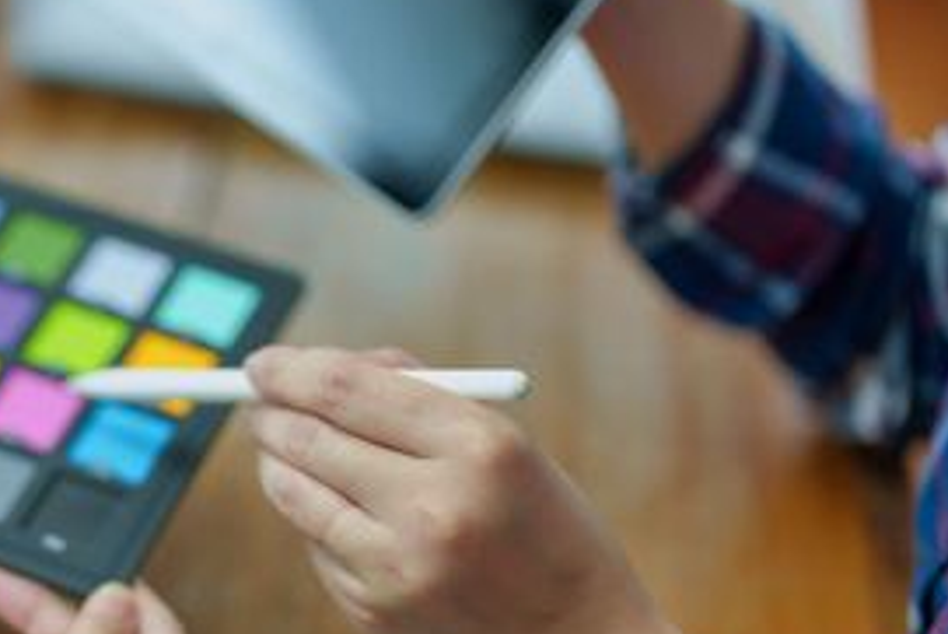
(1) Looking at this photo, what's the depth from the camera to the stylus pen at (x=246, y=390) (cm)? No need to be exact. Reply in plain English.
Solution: The depth is 105 centimetres.
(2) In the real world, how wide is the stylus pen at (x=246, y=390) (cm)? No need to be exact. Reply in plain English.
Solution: About 1 centimetre.
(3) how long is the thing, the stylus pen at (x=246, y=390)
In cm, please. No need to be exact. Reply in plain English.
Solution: Approximately 16 centimetres.
